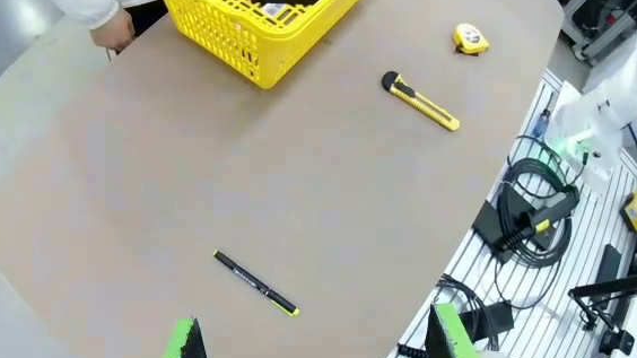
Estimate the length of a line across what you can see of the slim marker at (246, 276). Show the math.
Real size ≈ 13.5 cm
Edges: (214, 252), (297, 314)
Size in pixels = √((297 − 214)² + (314 − 252)²) = 104 px
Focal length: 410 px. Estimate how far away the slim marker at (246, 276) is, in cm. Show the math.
Depth = focal length × real size / size in pixels = 410 × 13.5 / 104 = 53.2 cm
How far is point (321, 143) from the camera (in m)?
0.586
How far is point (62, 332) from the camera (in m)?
0.479
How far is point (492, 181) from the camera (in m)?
0.604
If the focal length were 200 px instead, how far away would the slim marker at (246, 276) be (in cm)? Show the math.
Depth = focal length × real size / size in pixels = 200 × 13.5 / 104 = 26.0 cm
